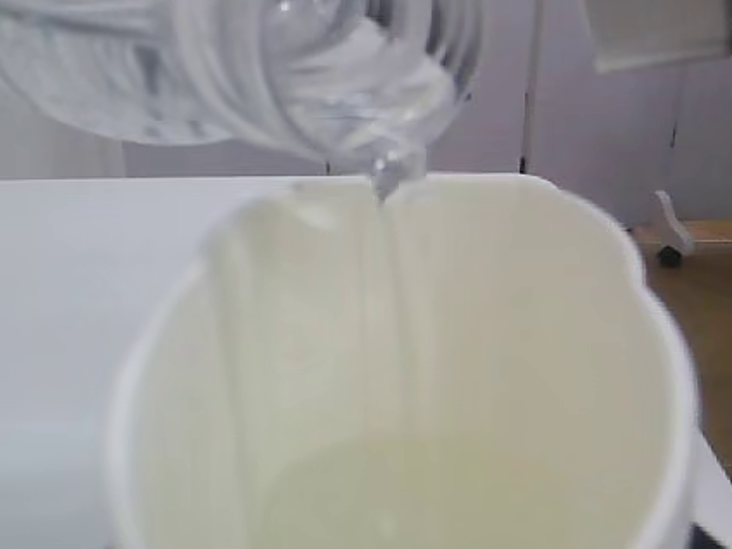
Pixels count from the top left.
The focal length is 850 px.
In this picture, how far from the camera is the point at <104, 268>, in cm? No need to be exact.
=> Around 43 cm.
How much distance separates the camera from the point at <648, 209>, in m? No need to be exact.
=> Around 1.96 m.
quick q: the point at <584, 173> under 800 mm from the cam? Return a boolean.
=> False
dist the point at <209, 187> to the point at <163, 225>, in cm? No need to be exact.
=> Around 5 cm.
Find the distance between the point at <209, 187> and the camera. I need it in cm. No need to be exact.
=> Around 52 cm.
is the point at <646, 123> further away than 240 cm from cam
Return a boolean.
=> False
